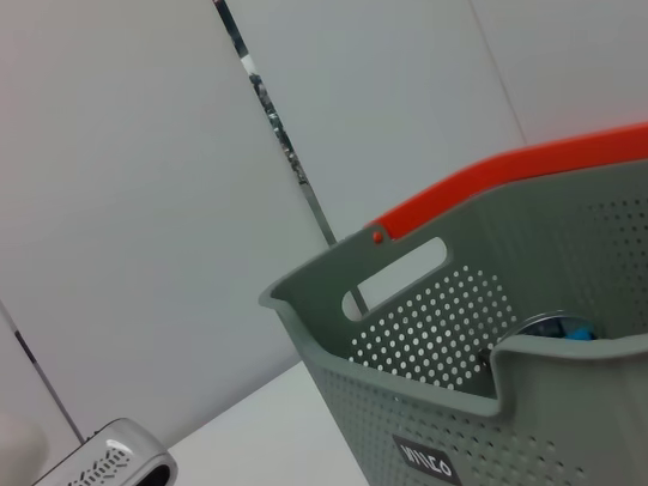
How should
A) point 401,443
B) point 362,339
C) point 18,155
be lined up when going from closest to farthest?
point 401,443 → point 362,339 → point 18,155

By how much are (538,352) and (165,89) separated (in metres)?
0.728

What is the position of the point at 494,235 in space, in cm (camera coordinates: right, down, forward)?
(14.7, -0.7, 63.2)

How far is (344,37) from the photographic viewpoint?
77.0 cm

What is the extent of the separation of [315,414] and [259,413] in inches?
3.91

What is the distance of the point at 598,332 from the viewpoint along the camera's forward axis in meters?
0.616

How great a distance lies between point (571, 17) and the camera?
0.526m

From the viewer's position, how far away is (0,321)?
842 mm

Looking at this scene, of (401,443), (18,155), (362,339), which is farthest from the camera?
(18,155)

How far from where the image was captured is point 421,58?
26.97 inches

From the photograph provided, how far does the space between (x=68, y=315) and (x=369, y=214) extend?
38.3 centimetres

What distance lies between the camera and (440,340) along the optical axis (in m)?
0.622

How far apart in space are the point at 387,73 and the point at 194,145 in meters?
0.295

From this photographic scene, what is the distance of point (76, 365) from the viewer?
0.875 m

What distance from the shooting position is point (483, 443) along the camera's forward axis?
34.6 cm

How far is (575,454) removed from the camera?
0.295 m

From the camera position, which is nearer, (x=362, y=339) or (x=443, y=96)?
(x=362, y=339)

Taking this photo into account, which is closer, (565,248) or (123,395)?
(565,248)

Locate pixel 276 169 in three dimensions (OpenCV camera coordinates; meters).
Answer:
(-0.064, -0.098, 0.964)

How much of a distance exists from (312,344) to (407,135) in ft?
1.131

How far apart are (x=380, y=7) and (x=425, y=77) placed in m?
0.081

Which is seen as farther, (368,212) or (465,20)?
(368,212)

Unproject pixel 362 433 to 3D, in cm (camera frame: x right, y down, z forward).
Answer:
(2.6, 12.8, 48.8)
